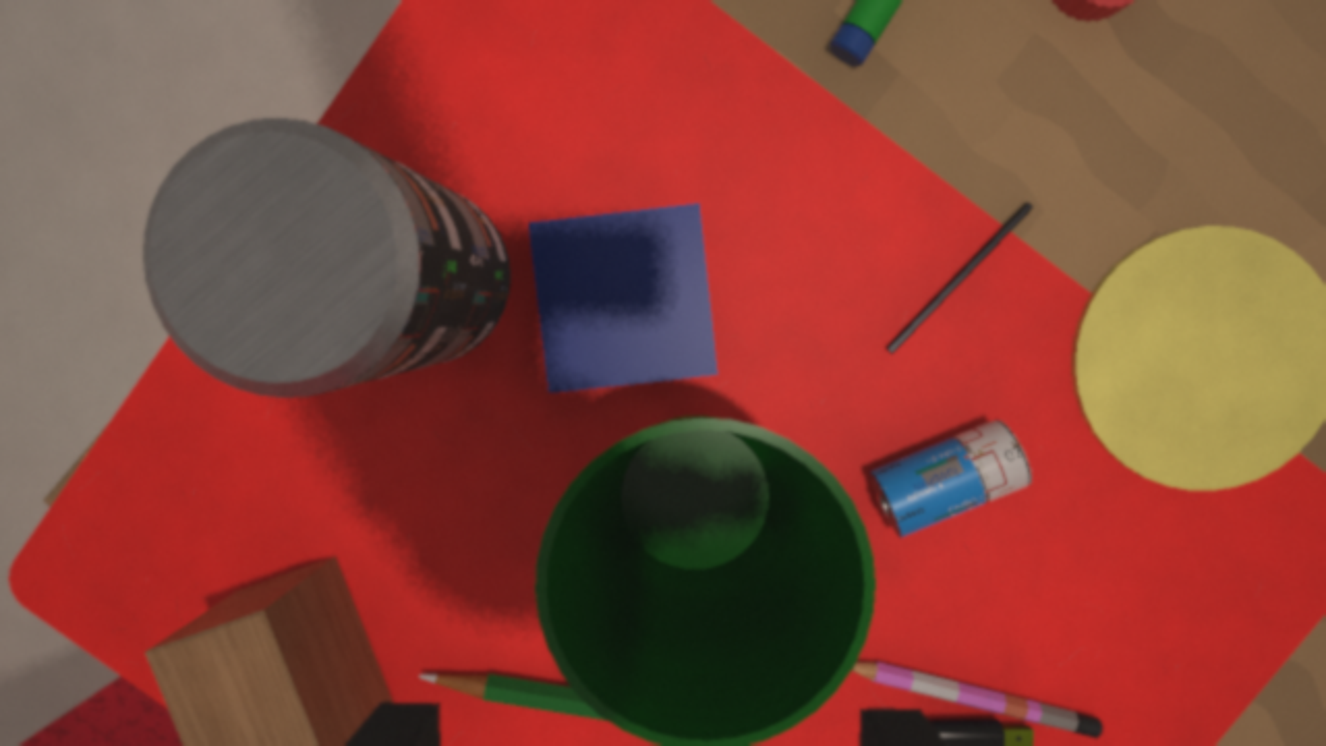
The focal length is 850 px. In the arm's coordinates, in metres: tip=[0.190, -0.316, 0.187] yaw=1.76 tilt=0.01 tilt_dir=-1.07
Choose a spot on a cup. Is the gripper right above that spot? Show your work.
Cup: at (705, 583)
Spot straight below the gripper: (663, 481)
Error right in the picture ≈ 0.016 m
Error up in the picture ≈ -0.035 m
Picture right, in the arm's axes = (cos(yaw), sin(yaw)) = (cos(1.76), sin(1.76)) = (-0.188, 0.982)
Picture up, in the arm's axes = (-sin(yaw), cos(yaw)) = (-0.982, -0.188)
Move = error right · picture right + error up · picture up = 0.016 · (-0.188, 0.982) + (-0.035) · (-0.982, -0.188) = (0.031, 0.022) m
Goal = tip + move = (0.190, -0.316) + (0.031, 0.022) = (0.221, -0.294) m
Length of the move = √(0.031² + 0.022²) = 0.038 m
Lined up (within 0.02 m)? 0.038 ≥ 0.02, so no
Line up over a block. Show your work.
Block: at (272, 666)
Spot straight below the gripper: (663, 481)
Error right in the picture ≈ -0.124 m
Error up in the picture ≈ -0.050 m
Picture right, in the arm's axes = (cos(yaw), sin(yaw)) = (cos(1.76), sin(1.76)) = (-0.188, 0.982)
Picture up, in the arm's axes = (-sin(yaw), cos(yaw)) = (-0.982, -0.188)
Move = error right · picture right + error up · picture up = -0.124 · (-0.188, 0.982) + (-0.050) · (-0.982, -0.188) = (0.072, -0.112) m
Goal = tip + move = (0.190, -0.316) + (0.072, -0.112) = (0.262, -0.428) m
Length of the move = √(0.072² + (-0.112)²) = 0.133 m
Lined up before moving (within 0.02 m)? 0.133 ≥ 0.02, so no
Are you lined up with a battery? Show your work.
Battery: at (952, 477)
Spot straight below the gripper: (663, 481)
Error right in the picture ≈ 0.100 m
Error up in the picture ≈ 0.008 m
Picture right, in the arm's axes = (cos(yaw), sin(yaw)) = (cos(1.76), sin(1.76)) = (-0.188, 0.982)
Picture up, in the arm's axes = (-sin(yaw), cos(yaw)) = (-0.982, -0.188)
Move = error right · picture right + error up · picture up = 0.100 · (-0.188, 0.982) + 0.008 · (-0.982, -0.188) = (-0.027, 0.097) m
Goal = tip + move = (0.190, -0.316) + (-0.027, 0.097) = (0.163, -0.219) m
Length of the move = √((-0.027)² + 0.097²) = 0.101 m
Lined up (within 0.02 m)? 0.101 ≥ 0.02, so no
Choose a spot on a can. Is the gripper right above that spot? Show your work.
Can: at (315, 262)
Spot straight below the gripper: (663, 481)
Error right in the picture ≈ -0.081 m
Error up in the picture ≈ 0.076 m
Picture right, in the arm's axes = (cos(yaw), sin(yaw)) = (cos(1.76), sin(1.76)) = (-0.188, 0.982)
Picture up, in the arm's axes = (-sin(yaw), cos(yaw)) = (-0.982, -0.188)
Move = error right · picture right + error up · picture up = -0.081 · (-0.188, 0.982) + 0.076 · (-0.982, -0.188) = (-0.059, -0.094) m
Goal = tip + move = (0.190, -0.316) + (-0.059, -0.094) = (0.131, -0.410) m
Length of the move = √((-0.059)² + (-0.094)²) = 0.111 m
Lined up (within 0.02 m)? 0.111 ≥ 0.02, so no
